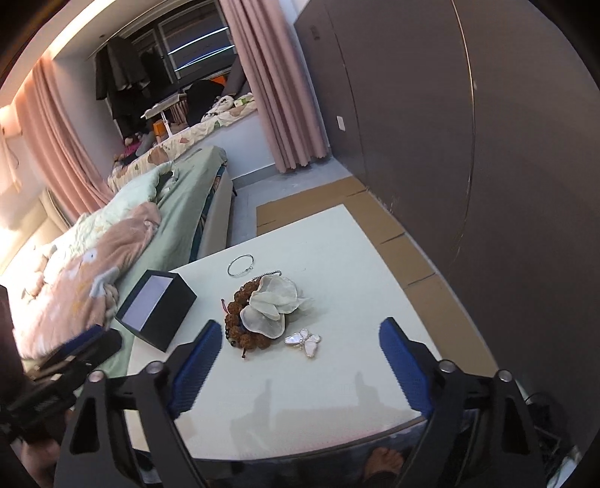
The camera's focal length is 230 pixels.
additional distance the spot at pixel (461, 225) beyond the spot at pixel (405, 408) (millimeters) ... 384
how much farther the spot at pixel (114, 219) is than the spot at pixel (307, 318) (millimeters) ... 494
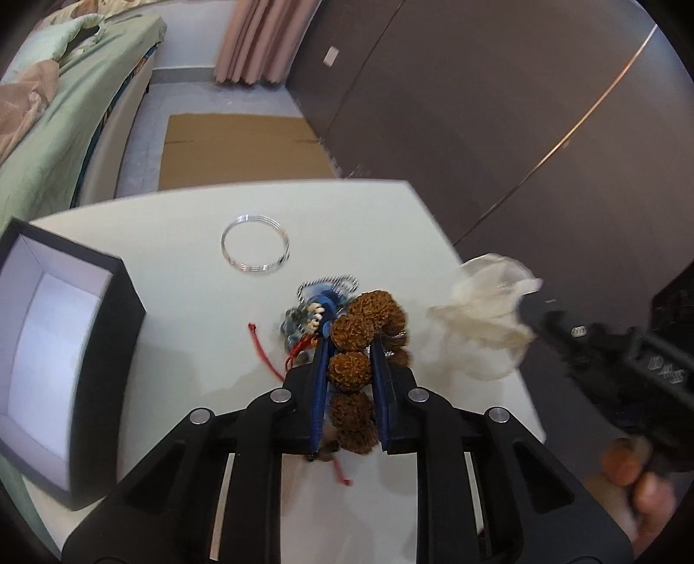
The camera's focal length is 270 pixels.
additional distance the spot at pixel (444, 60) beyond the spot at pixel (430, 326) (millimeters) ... 315
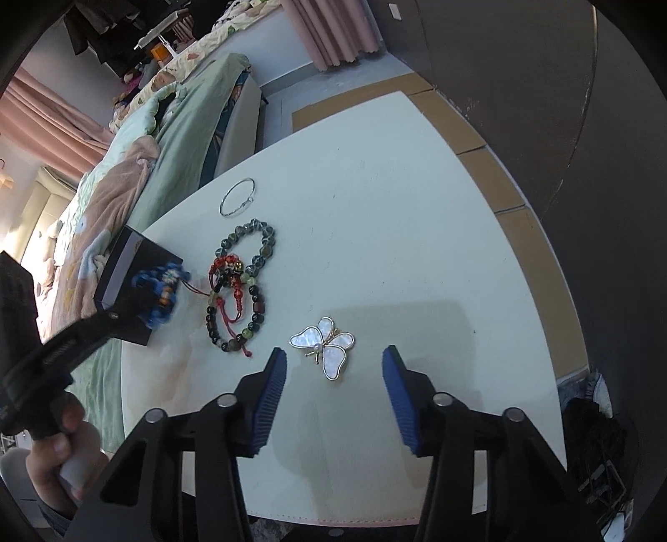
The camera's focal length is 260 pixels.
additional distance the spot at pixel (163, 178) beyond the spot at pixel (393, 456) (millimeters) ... 320
